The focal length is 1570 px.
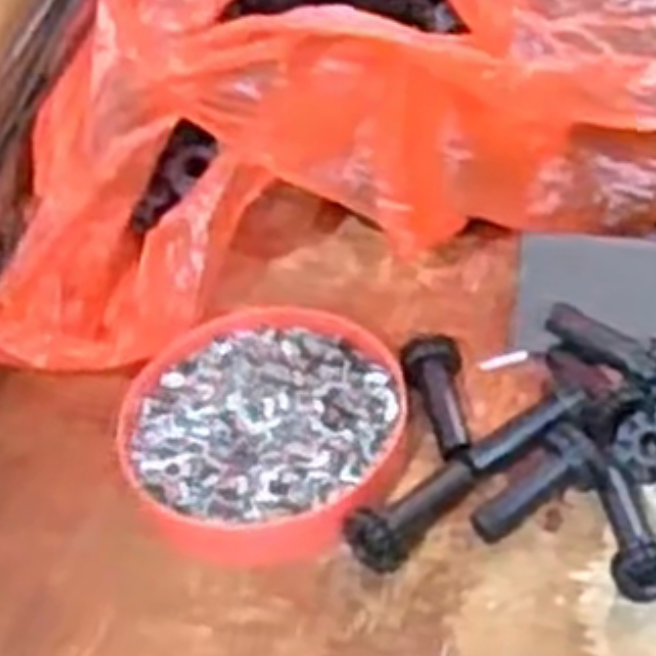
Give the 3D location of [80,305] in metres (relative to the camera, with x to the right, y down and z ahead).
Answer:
(-0.074, -0.007, 0.482)

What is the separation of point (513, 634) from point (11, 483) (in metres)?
0.159

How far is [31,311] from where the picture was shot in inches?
18.31

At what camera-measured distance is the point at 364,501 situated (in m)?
0.435

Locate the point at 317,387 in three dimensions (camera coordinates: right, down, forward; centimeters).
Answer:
(-0.3, 1.8, 46.6)

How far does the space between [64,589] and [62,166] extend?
13.0 cm

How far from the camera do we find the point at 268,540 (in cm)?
43.8

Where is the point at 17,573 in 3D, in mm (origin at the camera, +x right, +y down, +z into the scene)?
(-85, 67, 441)

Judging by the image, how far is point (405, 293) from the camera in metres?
0.501

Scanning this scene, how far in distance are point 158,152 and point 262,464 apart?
0.110 m

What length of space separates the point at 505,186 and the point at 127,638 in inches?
6.78

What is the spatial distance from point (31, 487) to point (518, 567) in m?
0.146

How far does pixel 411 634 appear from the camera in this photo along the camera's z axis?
411mm

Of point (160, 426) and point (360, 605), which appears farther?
point (160, 426)

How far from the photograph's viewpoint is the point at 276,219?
19.69 inches

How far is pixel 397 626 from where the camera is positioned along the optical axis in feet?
1.354

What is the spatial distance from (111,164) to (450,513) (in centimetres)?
14.9

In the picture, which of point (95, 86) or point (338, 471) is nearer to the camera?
point (338, 471)

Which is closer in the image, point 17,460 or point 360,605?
point 360,605

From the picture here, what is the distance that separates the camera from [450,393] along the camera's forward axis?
457mm

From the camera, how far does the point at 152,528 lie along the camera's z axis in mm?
445
